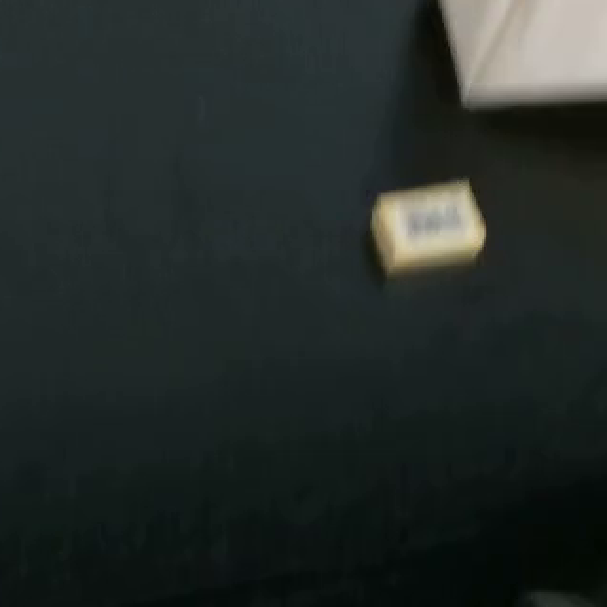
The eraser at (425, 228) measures 3.9 centimetres across.
